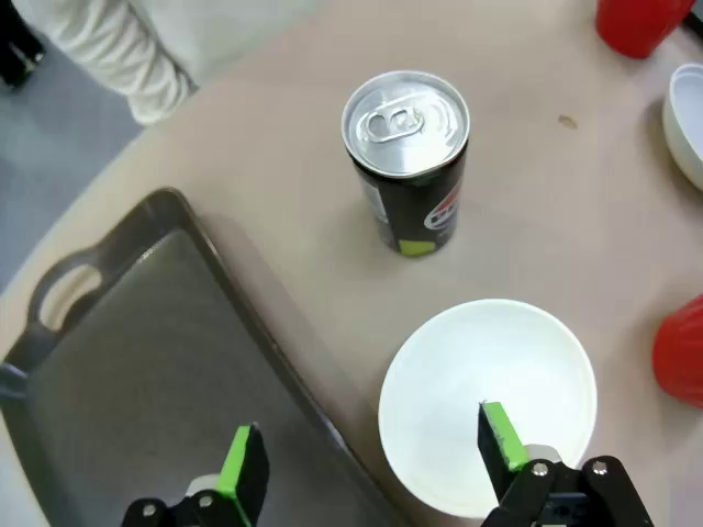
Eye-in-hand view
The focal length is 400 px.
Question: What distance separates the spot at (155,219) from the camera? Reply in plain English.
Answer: Its depth is about 27.1 centimetres.

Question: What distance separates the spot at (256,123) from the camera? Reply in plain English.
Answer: Its depth is about 29.2 centimetres.

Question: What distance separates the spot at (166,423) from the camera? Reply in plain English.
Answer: Its depth is about 25.2 centimetres.

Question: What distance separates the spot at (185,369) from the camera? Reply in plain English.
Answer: Its depth is about 25.7 centimetres.

